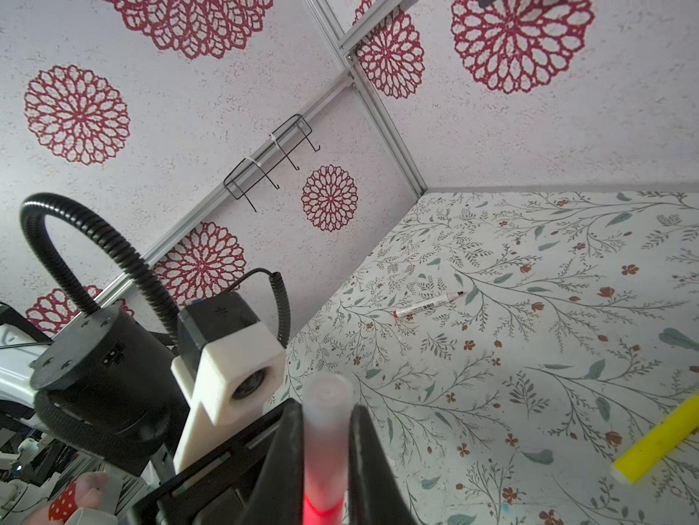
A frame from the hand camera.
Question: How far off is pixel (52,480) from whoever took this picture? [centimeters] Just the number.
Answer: 96.9

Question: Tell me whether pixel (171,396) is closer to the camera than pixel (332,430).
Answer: nope

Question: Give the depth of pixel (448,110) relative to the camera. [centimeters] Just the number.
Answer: 65.7

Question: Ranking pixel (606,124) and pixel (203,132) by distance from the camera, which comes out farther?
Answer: pixel (203,132)

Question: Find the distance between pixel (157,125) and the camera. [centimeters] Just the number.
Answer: 59.3

